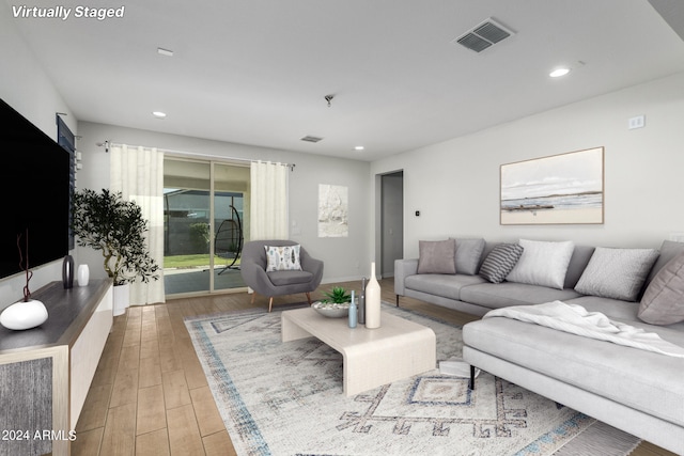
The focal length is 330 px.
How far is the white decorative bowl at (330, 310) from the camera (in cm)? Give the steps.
Edges: (311, 306), (349, 307)
Physical span ≈ 29.2 cm
Span in the image = √((349 - 311)² + (307 - 306)²) = 38 px
Depth = focal length × physical span / span in the image = 330 × 29.2 / 38 = 253.6 cm
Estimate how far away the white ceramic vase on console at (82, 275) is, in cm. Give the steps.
Edges: (83, 263), (83, 286)
Physical span ≈ 19.1 cm
Span in the image = 286 - 263 = 23 px
Depth = focal length × physical span / span in the image = 330 × 19.1 / 23 = 274.0 cm
